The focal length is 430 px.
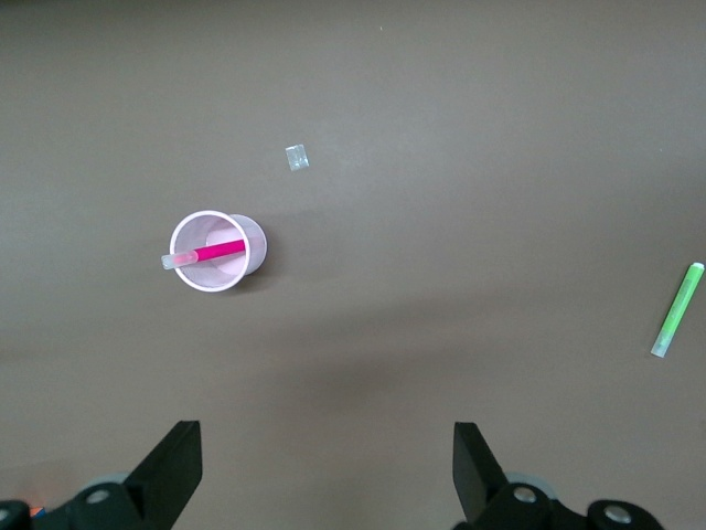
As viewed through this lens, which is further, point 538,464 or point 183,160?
point 538,464

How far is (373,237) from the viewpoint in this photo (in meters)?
0.55

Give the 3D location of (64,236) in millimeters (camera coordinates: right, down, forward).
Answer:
(-386, -44, 561)

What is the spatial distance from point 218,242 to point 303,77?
230mm

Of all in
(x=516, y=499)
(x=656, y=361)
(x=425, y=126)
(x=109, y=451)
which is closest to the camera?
(x=516, y=499)

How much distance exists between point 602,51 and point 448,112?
0.641ft

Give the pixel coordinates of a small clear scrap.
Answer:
[295,157]

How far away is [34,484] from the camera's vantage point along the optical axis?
61.7cm

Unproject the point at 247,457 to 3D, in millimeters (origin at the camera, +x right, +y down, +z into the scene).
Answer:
(-154, 267, 604)

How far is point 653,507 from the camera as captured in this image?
597 mm

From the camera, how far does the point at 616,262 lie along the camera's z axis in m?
0.55

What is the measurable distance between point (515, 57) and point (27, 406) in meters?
0.80

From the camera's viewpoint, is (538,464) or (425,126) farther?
(538,464)

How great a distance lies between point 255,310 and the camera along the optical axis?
0.57 metres

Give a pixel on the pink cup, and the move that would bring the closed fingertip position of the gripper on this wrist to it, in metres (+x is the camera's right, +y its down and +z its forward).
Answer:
(256, 239), offset (-0.110, -0.099, 0.352)

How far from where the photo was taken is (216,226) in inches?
21.06

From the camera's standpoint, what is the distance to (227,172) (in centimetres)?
54.3

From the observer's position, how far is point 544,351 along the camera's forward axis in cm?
56.8

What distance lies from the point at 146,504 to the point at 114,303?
0.54 metres
